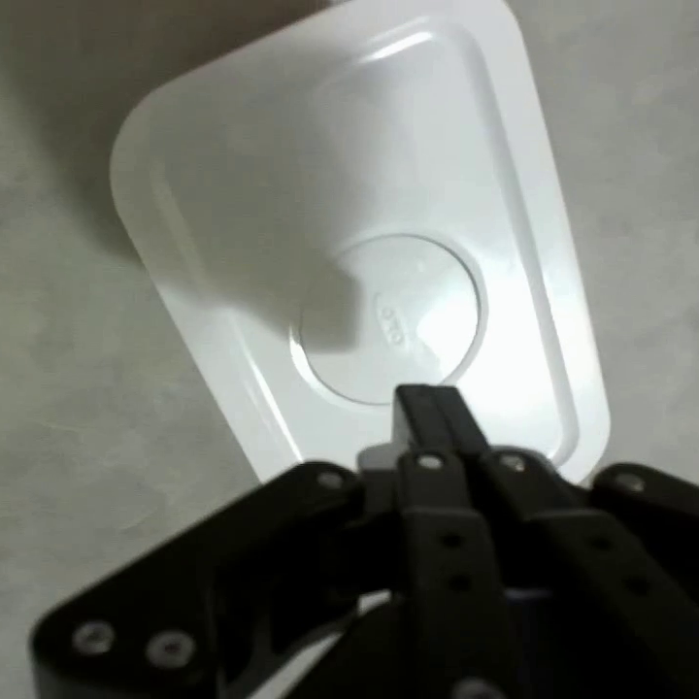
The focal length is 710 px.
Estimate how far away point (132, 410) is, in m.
0.388
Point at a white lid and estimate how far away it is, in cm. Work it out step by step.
Position in the image: (364, 219)
Edges: (169, 311), (566, 216)
Span in the image = sqrt((566 - 169)**2 + (311 - 216)**2) = 408 px
True span ~ 10.9 cm
Distance = focal length * true span / span in the image = 710 * 10.9 / 408 = 19.0 cm
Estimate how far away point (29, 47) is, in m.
0.304
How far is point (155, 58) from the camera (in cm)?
31.2
